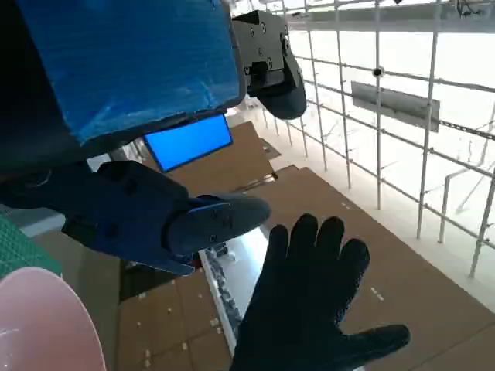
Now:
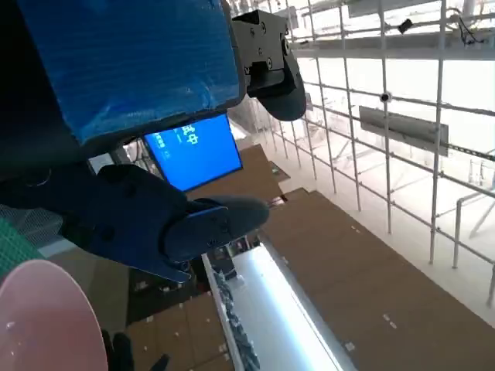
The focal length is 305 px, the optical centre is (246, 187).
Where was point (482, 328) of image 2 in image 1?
[463, 298]
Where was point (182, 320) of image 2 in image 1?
[174, 296]
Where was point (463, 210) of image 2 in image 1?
[451, 186]
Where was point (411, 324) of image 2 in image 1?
[398, 296]
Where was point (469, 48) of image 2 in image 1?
[465, 20]
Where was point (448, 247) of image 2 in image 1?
[435, 223]
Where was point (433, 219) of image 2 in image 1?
[421, 195]
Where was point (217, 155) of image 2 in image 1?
[206, 130]
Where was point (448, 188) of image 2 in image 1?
[437, 164]
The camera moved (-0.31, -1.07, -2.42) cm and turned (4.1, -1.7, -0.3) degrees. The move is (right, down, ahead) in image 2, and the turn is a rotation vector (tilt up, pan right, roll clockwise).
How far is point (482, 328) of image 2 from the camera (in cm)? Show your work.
In image 1: (463, 298)
Lens distortion: small
Without the rotation = (463, 298) rotated by (-4.1, 1.7, 0.3) degrees = (483, 328)
Shift in x = 483 − 482 = 1 px, too small to triangulate
Estimated depth ≈ 220.6 cm
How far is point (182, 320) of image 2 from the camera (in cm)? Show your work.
In image 1: (174, 296)
Lens distortion: small
Without the rotation = (174, 296) rotated by (-4.1, 1.7, 0.3) degrees = (181, 320)
Shift in x = 181 − 182 = -1 px, too small to triangulate
Estimated depth ≈ 290.3 cm
